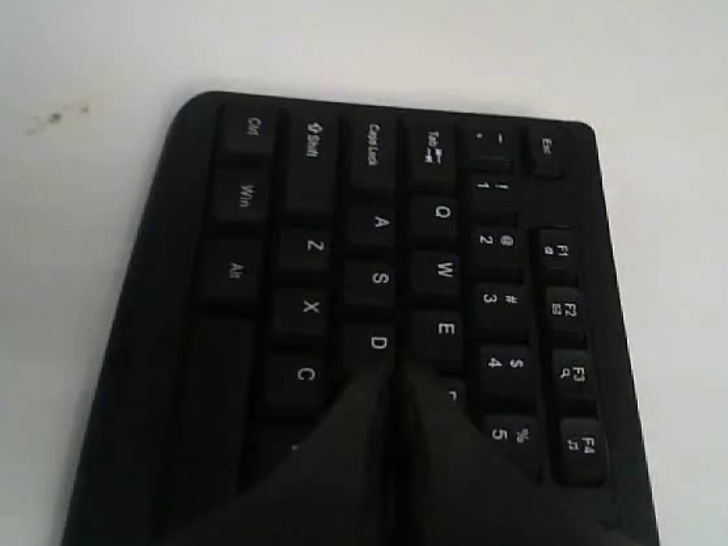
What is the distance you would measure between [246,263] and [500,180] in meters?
0.084

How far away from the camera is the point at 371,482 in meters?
0.076

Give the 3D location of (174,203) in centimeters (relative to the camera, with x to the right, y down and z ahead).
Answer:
(-5.6, -2.1, 19.3)

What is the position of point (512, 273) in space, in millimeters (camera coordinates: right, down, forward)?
(44, 0, 191)

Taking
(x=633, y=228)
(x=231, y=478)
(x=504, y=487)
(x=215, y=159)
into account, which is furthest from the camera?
(x=633, y=228)

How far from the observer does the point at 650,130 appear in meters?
0.248

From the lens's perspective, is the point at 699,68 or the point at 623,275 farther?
the point at 699,68

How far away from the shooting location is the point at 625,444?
174 millimetres

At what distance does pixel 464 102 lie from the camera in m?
0.242

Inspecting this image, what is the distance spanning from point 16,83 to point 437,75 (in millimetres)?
147

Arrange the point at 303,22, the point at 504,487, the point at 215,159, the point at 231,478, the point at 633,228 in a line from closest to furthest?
1. the point at 504,487
2. the point at 231,478
3. the point at 215,159
4. the point at 633,228
5. the point at 303,22

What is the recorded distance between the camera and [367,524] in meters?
0.065

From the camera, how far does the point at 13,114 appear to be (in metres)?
0.215

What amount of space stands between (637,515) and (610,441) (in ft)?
0.061

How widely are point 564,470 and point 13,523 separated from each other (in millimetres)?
140

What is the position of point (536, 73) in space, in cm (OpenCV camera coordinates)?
(6.8, -7.9, 25.3)

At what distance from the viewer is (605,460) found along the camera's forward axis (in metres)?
0.170

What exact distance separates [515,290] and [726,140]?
0.130 m

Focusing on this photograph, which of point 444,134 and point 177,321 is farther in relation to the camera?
point 444,134

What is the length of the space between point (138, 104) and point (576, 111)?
16.1 centimetres

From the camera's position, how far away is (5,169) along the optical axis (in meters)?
0.207

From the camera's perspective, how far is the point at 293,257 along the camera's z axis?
18.4 cm

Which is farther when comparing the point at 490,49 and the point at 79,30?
the point at 490,49
